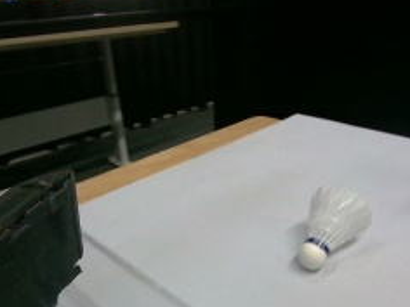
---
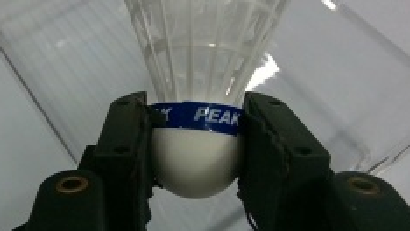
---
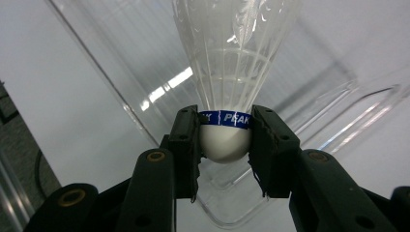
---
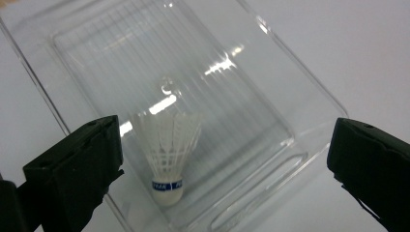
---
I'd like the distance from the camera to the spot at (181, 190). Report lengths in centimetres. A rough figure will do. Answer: It's about 19 centimeters away.
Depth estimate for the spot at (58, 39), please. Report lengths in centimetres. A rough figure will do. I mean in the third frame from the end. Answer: Its depth is about 28 centimeters.
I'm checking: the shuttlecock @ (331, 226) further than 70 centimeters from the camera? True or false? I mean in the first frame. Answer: false
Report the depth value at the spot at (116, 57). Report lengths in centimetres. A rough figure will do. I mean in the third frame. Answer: Estimated at 19 centimeters.
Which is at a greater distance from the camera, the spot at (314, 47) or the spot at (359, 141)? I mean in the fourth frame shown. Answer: The spot at (314, 47) is further.
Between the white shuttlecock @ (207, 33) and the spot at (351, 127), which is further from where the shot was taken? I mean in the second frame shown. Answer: I think the spot at (351, 127).
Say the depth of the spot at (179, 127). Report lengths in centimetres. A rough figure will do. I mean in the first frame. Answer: About 263 centimeters.
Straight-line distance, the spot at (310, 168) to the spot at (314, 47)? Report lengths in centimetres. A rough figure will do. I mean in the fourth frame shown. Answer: It's about 14 centimeters.
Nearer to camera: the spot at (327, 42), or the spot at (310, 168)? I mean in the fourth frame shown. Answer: Closer: the spot at (310, 168)
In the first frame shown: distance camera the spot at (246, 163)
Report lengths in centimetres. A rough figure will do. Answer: It's about 56 centimeters away.
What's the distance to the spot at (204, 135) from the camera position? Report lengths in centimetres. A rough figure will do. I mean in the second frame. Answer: Depth: 9 centimeters.
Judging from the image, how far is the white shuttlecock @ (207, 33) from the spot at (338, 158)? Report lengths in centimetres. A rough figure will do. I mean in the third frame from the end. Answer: The distance is about 20 centimeters.
